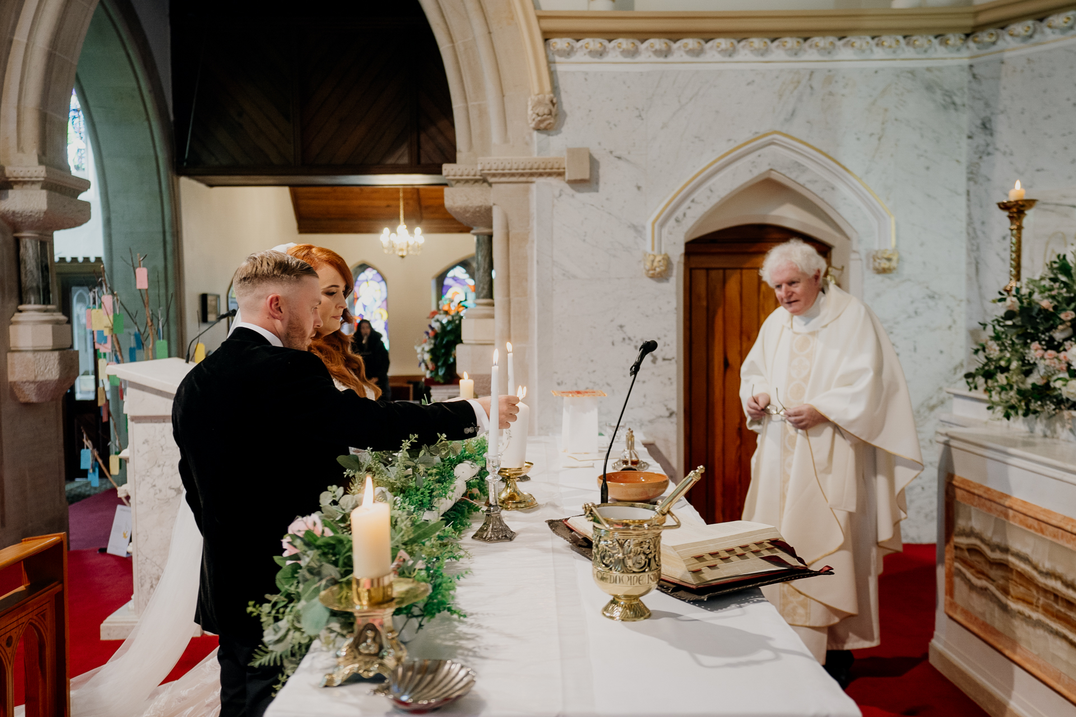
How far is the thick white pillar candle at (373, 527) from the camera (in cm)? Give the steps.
Edge pixels: (368, 476), (371, 578)
Physical size ≈ 16.4 cm
Size in pixels = √((371 - 368)² + (578 - 476)²) = 102 px
Focal length ≈ 690 px
Depth = focal length × physical size / size in pixels = 690 × 16.4 / 102 = 110.9 cm
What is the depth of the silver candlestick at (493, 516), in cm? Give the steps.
Edge pixels: (498, 455), (483, 541)
Physical size ≈ 24.2 cm
Size in pixels = √((498 - 483)² + (541 - 455)²) = 87 px
Depth = focal length × physical size / size in pixels = 690 × 24.2 / 87 = 191.9 cm
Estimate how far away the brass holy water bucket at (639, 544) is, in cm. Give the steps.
Edge pixels: (699, 466), (641, 620)
Physical size ≈ 32.6 cm
Size in pixels = √((699 - 641)² + (620 - 466)²) = 165 px
Depth = focal length × physical size / size in pixels = 690 × 32.6 / 165 = 136.3 cm
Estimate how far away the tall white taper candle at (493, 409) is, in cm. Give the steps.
Edge pixels: (497, 350), (492, 456)
Physical size ≈ 26.1 cm
Size in pixels = √((497 - 492)² + (456 - 350)²) = 106 px
Depth = focal length × physical size / size in pixels = 690 × 26.1 / 106 = 169.9 cm
